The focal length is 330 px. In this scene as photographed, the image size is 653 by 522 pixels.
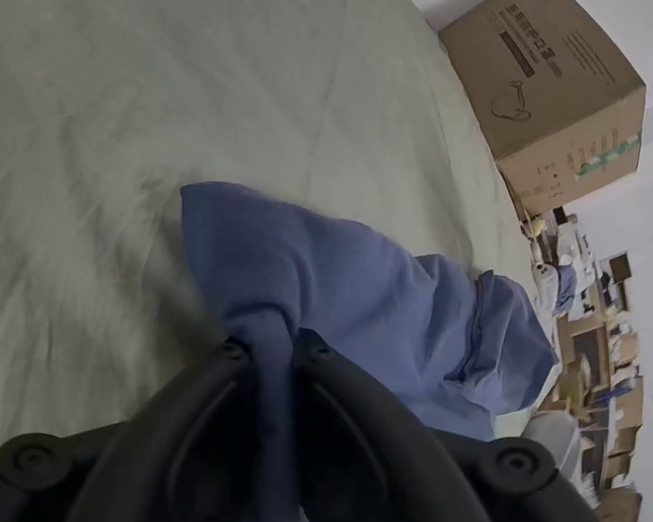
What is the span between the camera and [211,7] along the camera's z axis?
0.486 feet

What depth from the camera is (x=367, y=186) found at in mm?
224

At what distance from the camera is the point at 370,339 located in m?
0.157

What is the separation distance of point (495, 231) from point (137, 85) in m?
0.543

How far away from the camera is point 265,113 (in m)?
0.164

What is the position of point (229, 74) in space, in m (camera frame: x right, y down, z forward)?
(-0.051, -0.099, 0.148)

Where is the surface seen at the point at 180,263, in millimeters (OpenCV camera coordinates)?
(-54, 2, 114)

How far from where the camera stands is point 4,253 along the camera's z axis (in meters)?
0.066

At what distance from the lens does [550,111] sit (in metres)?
0.674

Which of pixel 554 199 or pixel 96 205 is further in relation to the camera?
pixel 554 199

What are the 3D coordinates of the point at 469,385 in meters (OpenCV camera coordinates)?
(0.116, 0.104, 0.243)

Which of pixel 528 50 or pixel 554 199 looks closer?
pixel 528 50

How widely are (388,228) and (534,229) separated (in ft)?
3.425

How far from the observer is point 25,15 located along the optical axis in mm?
65

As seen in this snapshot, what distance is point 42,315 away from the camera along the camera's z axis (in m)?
0.076

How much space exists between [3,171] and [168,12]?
0.124 m

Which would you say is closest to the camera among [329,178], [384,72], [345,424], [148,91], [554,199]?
[345,424]

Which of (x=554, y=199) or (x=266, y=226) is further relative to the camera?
(x=554, y=199)

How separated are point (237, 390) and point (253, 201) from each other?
65 millimetres

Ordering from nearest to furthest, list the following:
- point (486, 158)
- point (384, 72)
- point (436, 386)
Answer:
point (436, 386)
point (384, 72)
point (486, 158)

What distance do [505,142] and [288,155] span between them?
2.689 ft

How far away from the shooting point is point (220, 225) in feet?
0.365

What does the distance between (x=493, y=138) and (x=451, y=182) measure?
0.558 m
